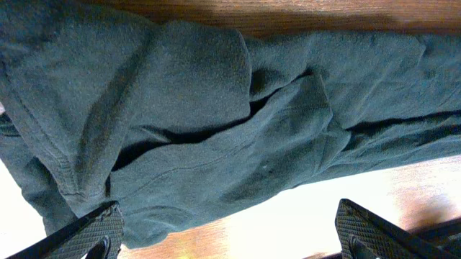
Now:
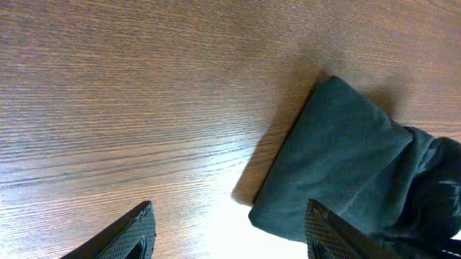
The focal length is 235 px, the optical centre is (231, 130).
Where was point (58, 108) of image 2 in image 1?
out of view
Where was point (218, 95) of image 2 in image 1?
out of view
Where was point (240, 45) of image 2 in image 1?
out of view
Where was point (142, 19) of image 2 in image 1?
out of view
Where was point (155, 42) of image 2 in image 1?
out of view
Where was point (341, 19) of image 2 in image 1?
out of view
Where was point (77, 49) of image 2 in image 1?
out of view
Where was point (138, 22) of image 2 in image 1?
out of view
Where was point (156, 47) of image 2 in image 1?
out of view
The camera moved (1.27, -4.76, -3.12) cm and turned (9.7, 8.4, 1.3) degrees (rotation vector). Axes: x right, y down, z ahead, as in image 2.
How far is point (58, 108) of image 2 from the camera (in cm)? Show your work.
Same point in image 1: out of view, so can't triangulate
Depth: about 14.7 cm
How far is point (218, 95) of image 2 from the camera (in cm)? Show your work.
Same point in image 1: out of view, so can't triangulate
Depth: about 18.9 cm
